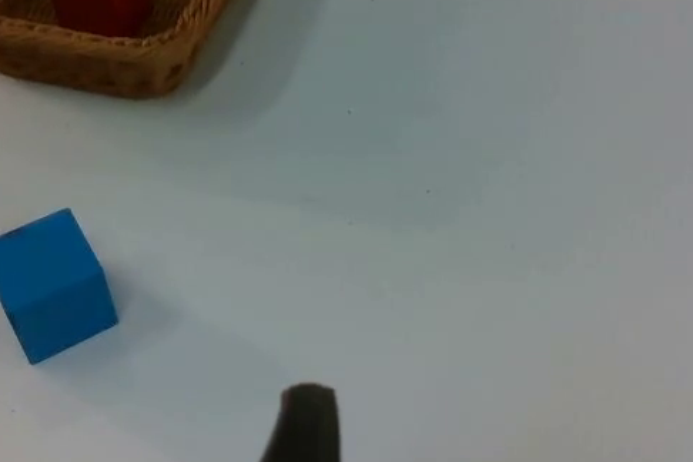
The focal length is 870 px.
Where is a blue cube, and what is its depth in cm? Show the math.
Position in the image: (43, 268)
Edges: (22, 227), (78, 341)
Size in pixels = √((78 - 22)² + (341 - 227)²) = 127 px
Physical size ≈ 6.6 cm
Depth = focal length · physical size / size in pixels = 870 · 6.6 / 127 = 45.2 cm
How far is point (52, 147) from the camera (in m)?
0.557
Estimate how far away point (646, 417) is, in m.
0.418
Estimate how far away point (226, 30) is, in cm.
62.7
